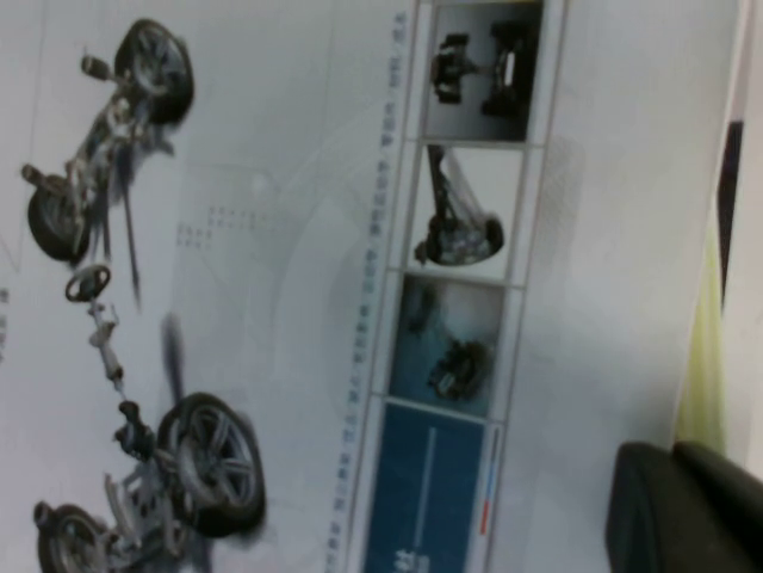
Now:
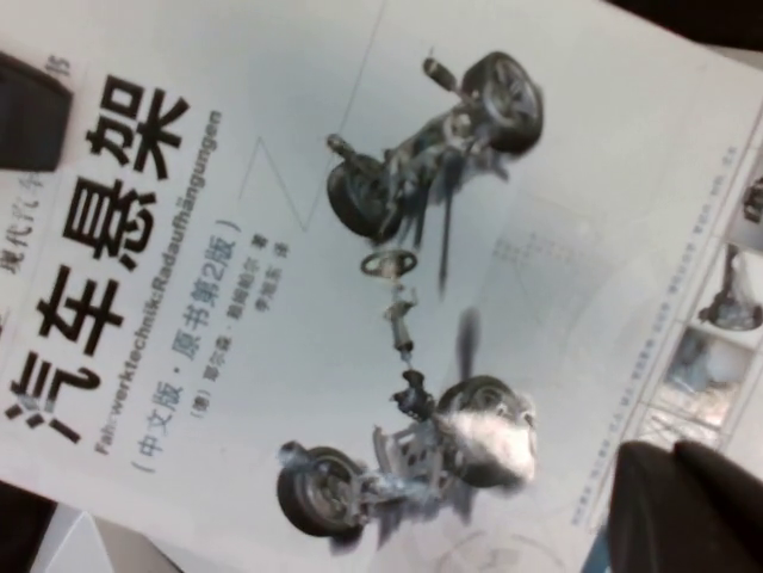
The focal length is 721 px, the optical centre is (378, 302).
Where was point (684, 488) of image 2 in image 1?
on the gripper
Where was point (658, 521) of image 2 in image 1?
on the gripper
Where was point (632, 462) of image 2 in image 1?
on the gripper
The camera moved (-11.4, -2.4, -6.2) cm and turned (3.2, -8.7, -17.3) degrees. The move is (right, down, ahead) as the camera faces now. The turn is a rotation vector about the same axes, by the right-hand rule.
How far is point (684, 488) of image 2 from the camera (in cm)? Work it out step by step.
In image 1: it moves with the camera, so can't triangulate
Estimated depth ≈ 9.8 cm
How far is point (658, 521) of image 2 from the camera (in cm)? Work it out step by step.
In image 1: it moves with the camera, so can't triangulate
Estimated depth ≈ 9.1 cm
